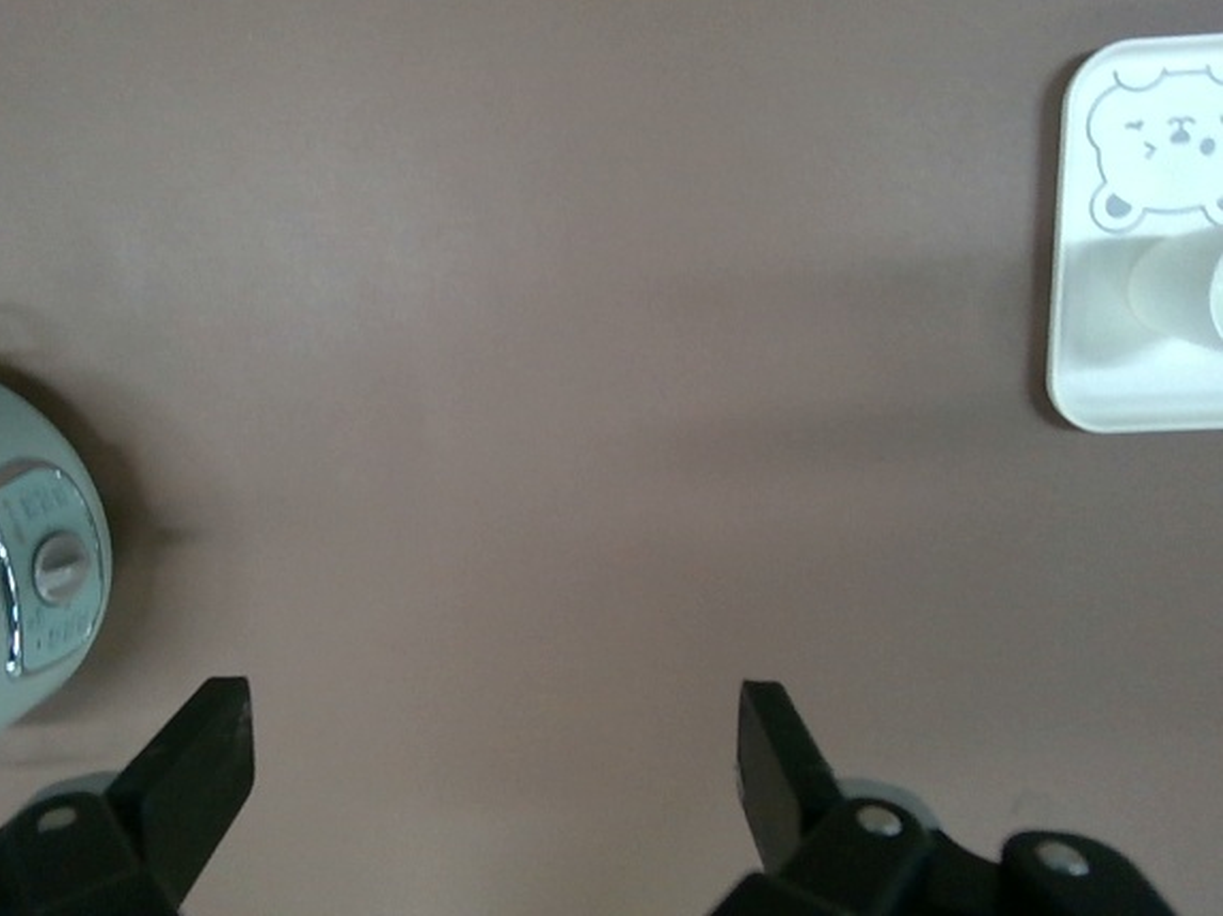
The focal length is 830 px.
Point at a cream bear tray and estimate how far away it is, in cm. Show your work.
Position in the image: (1134, 338)
Endpoints: (1135, 41), (1135, 430)
Size in pixels = 430 - 41 = 389 px
Physical size ≈ 22.1 cm
Depth = focal length · physical size / size in pixels = 830 · 22.1 / 389 = 47.2 cm
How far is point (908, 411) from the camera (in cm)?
50.5
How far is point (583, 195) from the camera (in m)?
0.496
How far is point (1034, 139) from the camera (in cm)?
47.5
